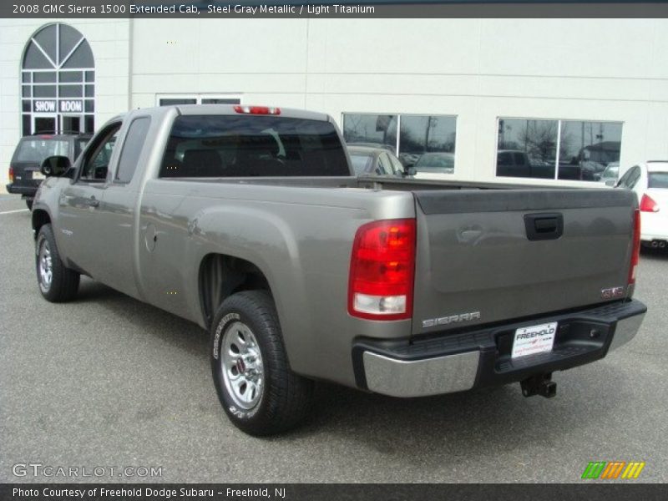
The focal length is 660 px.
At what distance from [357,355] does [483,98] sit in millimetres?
16820

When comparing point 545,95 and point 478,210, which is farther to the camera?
point 545,95

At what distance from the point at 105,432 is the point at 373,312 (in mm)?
1809

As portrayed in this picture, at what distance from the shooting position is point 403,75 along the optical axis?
1902cm

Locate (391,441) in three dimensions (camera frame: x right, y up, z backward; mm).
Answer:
(319, -1064, -3666)

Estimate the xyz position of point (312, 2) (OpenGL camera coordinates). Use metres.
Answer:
(-0.64, 7.42, -19.70)

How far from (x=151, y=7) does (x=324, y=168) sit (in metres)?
19.2

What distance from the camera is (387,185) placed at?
563 cm

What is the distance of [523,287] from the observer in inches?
131

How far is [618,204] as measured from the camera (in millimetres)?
3703

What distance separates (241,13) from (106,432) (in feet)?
62.0

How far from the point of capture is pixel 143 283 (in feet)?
15.6

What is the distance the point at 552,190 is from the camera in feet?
11.2

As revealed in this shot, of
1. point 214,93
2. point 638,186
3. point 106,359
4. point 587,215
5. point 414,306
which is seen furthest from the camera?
point 214,93

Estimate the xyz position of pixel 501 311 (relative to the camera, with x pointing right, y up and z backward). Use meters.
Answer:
(0.83, -0.30, -3.25)

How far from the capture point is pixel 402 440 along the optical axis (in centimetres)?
368

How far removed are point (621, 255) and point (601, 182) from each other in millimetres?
15320

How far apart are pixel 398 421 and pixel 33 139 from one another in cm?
1241

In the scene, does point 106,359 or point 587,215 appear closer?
point 587,215

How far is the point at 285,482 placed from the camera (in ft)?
10.5

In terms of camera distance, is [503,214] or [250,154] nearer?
[503,214]

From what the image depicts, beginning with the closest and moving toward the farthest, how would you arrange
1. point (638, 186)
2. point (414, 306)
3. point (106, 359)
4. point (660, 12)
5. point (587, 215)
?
point (414, 306) < point (587, 215) < point (106, 359) < point (638, 186) < point (660, 12)

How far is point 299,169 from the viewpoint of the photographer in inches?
213
